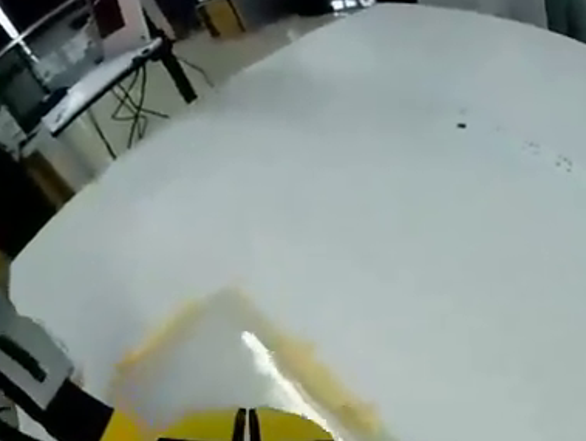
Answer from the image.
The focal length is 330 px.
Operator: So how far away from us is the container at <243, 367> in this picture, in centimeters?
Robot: 21.3 cm
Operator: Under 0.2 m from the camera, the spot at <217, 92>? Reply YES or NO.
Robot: NO
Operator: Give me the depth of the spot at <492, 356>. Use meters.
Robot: 0.170 m
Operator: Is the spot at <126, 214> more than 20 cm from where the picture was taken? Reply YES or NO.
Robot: YES
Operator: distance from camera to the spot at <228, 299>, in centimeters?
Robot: 25.9 cm
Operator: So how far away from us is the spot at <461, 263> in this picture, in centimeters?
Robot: 22.2 cm
